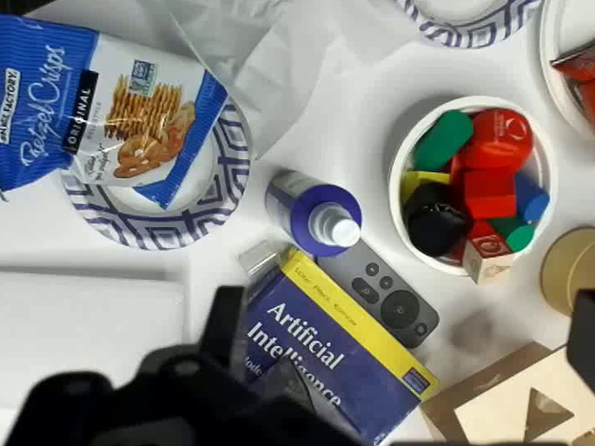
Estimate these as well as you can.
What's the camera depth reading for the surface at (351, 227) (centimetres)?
The camera is 39.2 centimeters from the surface at (351, 227).
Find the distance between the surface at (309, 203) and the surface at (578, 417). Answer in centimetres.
approx 29.0 centimeters
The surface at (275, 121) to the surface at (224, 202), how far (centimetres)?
Just about 8.3 centimeters.
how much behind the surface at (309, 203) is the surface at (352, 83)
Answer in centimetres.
The surface at (352, 83) is 13.8 centimeters farther back.
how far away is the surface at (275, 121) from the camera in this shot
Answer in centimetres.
Somewhere near 48.8 centimeters.
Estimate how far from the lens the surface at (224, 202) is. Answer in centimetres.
The depth is 51.8 centimeters.
